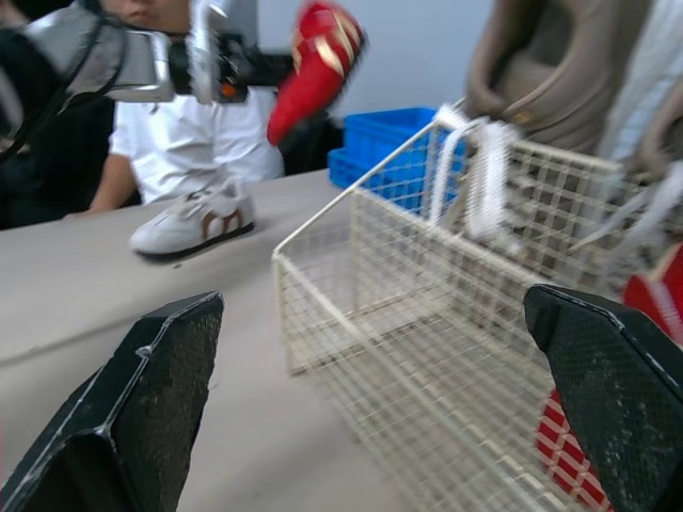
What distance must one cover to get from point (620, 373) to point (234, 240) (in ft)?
1.649

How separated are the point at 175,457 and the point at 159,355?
0.019 meters

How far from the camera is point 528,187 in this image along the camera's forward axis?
0.254m

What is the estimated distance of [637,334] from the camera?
0.223 feet

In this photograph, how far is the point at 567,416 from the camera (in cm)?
8.5

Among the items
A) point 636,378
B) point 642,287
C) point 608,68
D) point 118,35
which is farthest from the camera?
point 118,35

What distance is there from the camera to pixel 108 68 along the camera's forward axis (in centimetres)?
34.1

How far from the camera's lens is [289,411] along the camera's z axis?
0.979 feet

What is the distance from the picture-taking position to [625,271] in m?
0.198

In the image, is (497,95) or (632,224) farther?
(497,95)

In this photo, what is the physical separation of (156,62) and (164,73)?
11 mm

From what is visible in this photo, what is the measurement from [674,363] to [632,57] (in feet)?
0.706

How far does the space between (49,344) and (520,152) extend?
40.1cm

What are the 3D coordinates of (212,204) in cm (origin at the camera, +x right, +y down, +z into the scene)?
(-15.7, -6.8, 51.1)

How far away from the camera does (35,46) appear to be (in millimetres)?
287

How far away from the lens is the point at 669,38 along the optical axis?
7.94 inches

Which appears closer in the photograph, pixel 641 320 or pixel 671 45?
pixel 641 320

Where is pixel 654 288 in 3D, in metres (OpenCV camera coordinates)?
(0.120, 0.011, 0.156)

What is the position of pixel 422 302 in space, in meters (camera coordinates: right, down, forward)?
(0.077, 0.040, 0.392)

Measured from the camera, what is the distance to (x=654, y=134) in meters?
0.180

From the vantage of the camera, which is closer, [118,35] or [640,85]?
[640,85]

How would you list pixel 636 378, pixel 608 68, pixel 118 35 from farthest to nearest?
pixel 118 35 > pixel 608 68 > pixel 636 378
